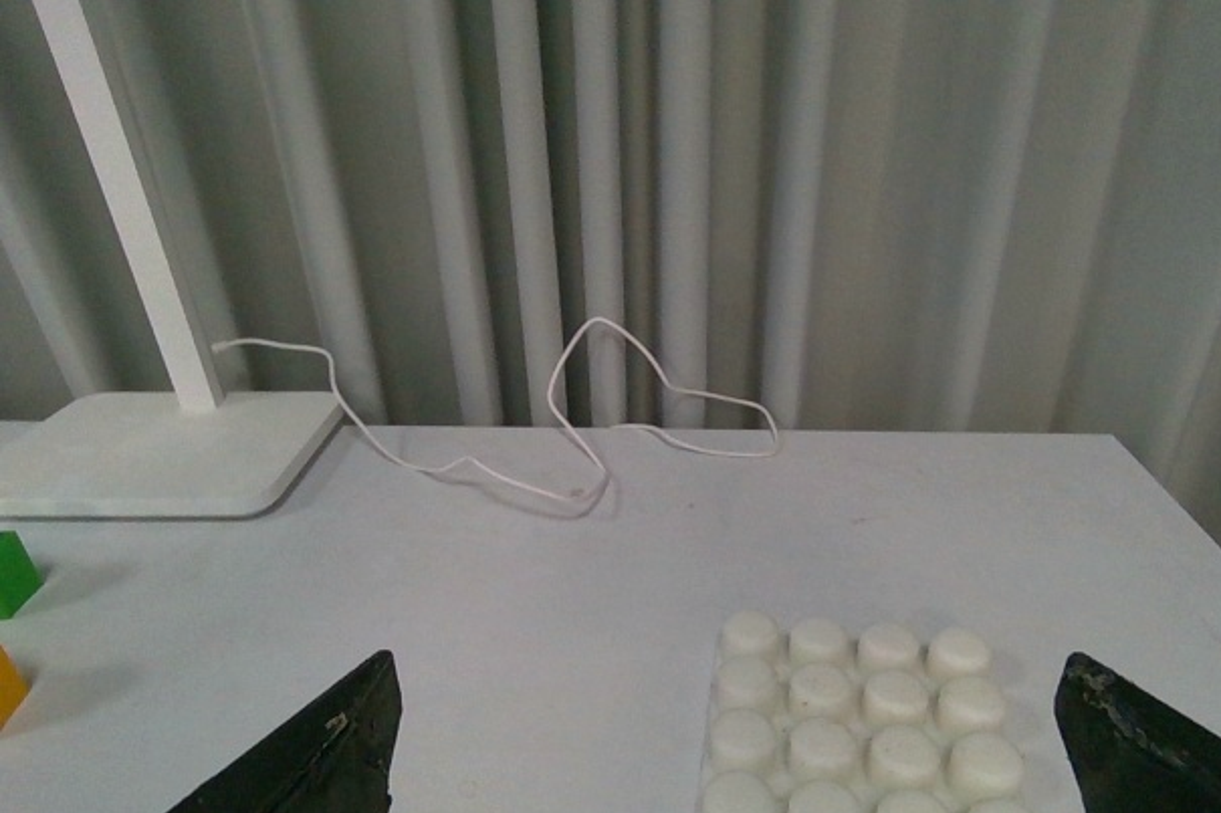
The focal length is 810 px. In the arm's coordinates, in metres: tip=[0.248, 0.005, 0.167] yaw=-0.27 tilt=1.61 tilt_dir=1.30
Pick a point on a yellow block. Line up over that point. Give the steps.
Yellow block: pixel (11, 682)
Going straight down, the gripper lands: below the image
Gap right in the image ≈ -0.299 m
Gap up in the image ≈ 0.199 m
Image right, in the arm's axes = (cos(yaw), sin(yaw)) = (cos(-0.27), sin(-0.27)) = (0.964, -0.267)
Image up, in the arm's axes = (-sin(yaw), cos(yaw)) = (0.267, 0.964)
Move = gap right · image right + gap up · image up = -0.299 · (0.964, -0.267) + 0.199 · (0.267, 0.964) = (-0.235, 0.272) m
Target = tip + move = (0.248, 0.005) + (-0.235, 0.272) = (0.013, 0.277) m
Length of the move = √((-0.235)² + 0.272²) = 0.359 m
Lined up before moving (within 0.02 m)? 0.359 ≥ 0.02, so no
